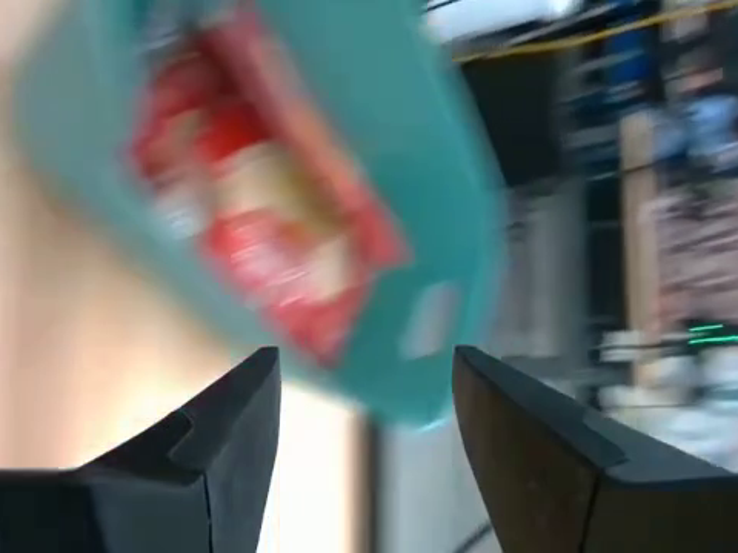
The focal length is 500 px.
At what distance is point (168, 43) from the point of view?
0.22m

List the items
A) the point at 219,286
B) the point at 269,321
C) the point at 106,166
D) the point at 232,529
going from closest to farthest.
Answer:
1. the point at 232,529
2. the point at 106,166
3. the point at 219,286
4. the point at 269,321

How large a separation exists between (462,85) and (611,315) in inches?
49.77

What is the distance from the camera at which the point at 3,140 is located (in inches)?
8.05

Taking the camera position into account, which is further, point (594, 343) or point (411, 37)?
point (594, 343)

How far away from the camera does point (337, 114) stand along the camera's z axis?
1.090ft

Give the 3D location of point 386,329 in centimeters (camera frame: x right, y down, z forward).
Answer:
(1.1, 3.6, 34.3)

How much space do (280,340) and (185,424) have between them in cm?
17.7

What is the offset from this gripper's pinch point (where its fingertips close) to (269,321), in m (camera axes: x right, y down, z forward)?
(-0.050, 0.003, 0.133)

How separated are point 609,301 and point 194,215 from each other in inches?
98.31

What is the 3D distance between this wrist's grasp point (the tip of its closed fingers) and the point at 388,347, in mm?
224

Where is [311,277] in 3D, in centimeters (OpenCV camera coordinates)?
(-3.3, 0.1, 27.9)

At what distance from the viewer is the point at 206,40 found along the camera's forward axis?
0.746 feet

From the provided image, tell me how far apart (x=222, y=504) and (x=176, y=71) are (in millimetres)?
215

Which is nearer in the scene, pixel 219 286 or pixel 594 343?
pixel 219 286

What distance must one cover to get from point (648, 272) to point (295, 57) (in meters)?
2.41

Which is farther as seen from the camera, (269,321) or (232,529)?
(269,321)

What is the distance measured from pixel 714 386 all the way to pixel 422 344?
2.67m

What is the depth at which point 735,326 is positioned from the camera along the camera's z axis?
243.2 centimetres

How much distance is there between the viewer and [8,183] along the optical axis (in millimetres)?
205

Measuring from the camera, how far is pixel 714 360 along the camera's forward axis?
243.6 cm

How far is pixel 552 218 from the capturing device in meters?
2.49

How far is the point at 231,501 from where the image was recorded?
2.61 inches

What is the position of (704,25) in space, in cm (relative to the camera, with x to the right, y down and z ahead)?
(144.3, -108.5, 227.7)

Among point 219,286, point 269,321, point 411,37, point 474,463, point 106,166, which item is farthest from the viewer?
point 411,37

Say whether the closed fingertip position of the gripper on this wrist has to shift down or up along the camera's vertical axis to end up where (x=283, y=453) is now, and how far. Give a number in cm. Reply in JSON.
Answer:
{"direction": "down", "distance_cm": 10.8}

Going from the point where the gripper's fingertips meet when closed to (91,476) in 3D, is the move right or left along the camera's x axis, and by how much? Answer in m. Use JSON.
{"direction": "left", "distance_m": 0.020}
